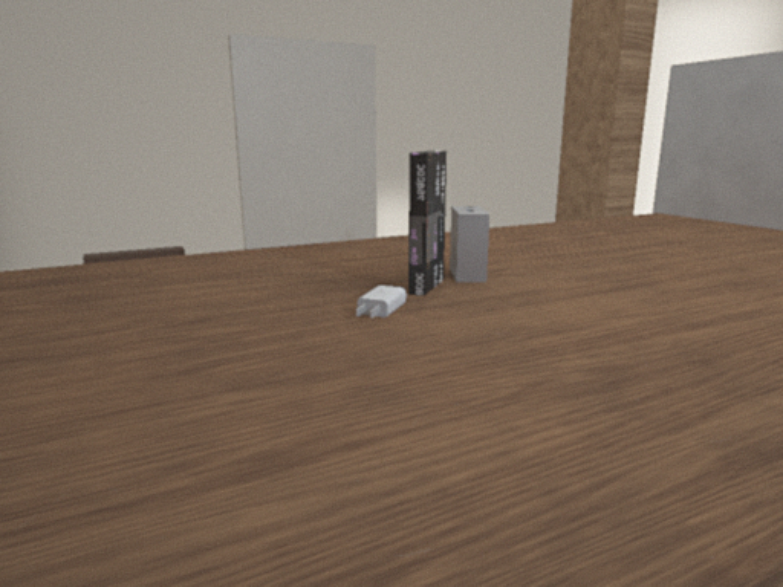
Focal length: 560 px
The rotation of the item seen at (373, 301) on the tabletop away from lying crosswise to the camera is 68°.
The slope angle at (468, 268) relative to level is 90°.
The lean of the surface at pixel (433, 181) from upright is 0°.
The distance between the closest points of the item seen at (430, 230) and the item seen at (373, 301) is 3.2 cm.
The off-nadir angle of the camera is 74°.
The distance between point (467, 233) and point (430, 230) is 6.0 cm.
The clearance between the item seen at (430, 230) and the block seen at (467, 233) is 1.2 cm.
